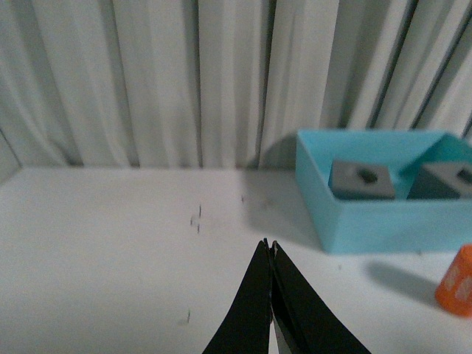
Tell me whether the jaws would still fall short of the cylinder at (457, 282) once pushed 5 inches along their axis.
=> yes
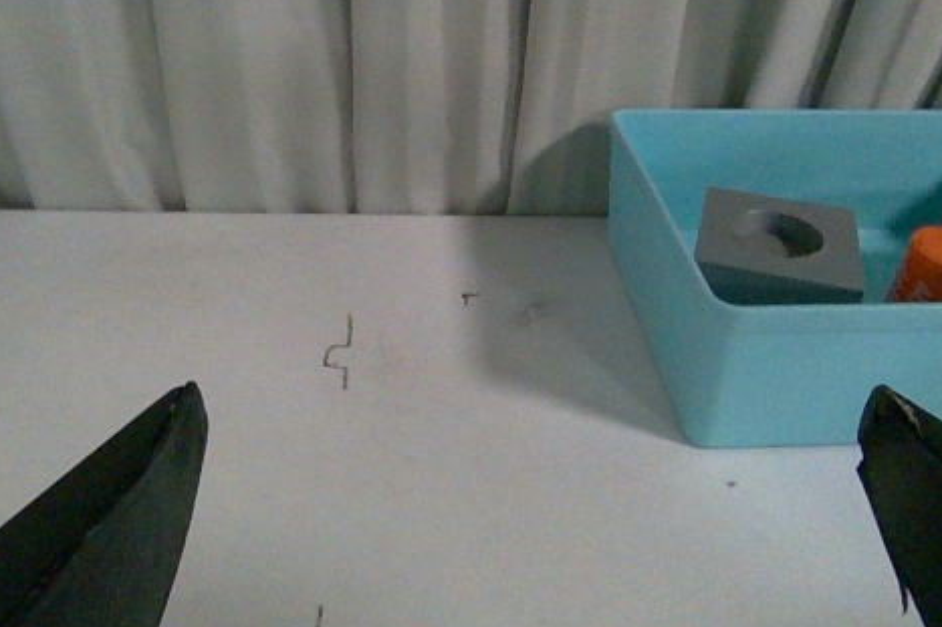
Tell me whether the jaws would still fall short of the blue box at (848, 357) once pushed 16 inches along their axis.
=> no
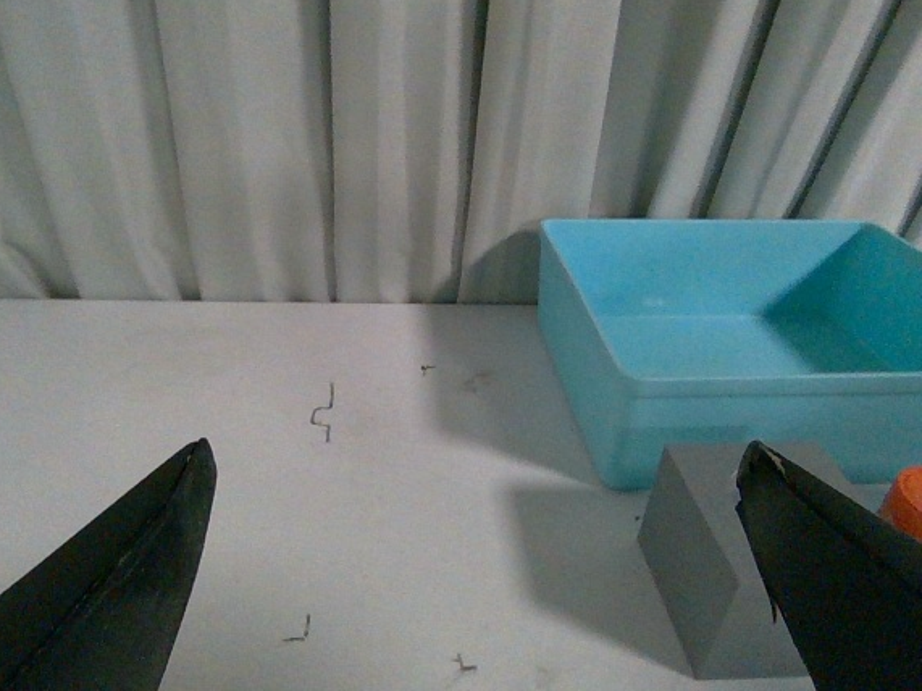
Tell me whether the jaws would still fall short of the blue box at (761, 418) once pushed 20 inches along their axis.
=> no
